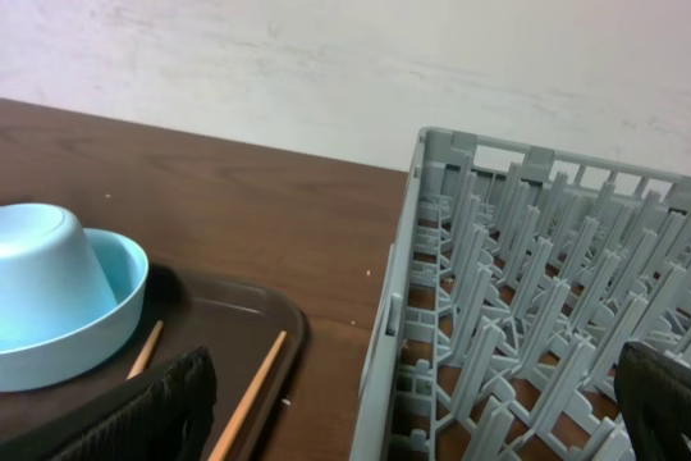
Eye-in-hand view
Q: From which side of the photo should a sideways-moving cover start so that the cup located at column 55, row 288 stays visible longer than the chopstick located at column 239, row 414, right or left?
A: Right.
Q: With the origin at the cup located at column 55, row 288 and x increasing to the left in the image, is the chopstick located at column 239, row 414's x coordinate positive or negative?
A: Negative.
